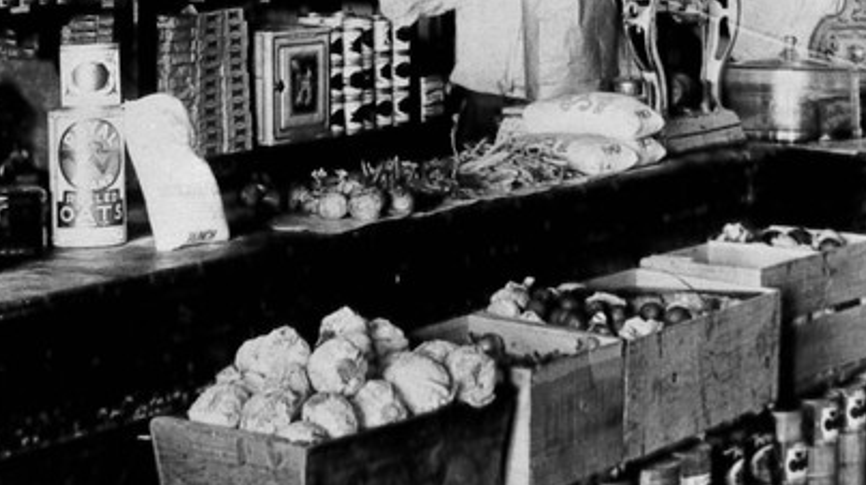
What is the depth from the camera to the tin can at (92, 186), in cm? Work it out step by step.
Edge pixels: (88, 108), (88, 248)
Real size across the line of sight ≈ 24.6 cm
Size in pixels = 248 − 108 = 140 px
Focal length ≈ 1670 px
Distance from the camera = focal length × real size / size in pixels = 1670 × 24.6 / 140 = 293.4 cm
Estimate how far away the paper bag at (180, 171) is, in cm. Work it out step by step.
Edge pixels: (151, 93), (196, 245)
Real size across the line of sight ≈ 28.0 cm
Size in pixels = √((196 − 151)² + (245 − 93)²) = 159 px
Distance from the camera = focal length × real size / size in pixels = 1670 × 28.0 / 159 = 294.1 cm
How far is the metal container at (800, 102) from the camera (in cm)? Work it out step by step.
Edge pixels: (724, 101), (859, 101)
Real size across the line of sight ≈ 37.1 cm
Size in pixels = 859 − 724 = 135 px
Distance from the camera = focal length × real size / size in pixels = 1670 × 37.1 / 135 = 458.9 cm
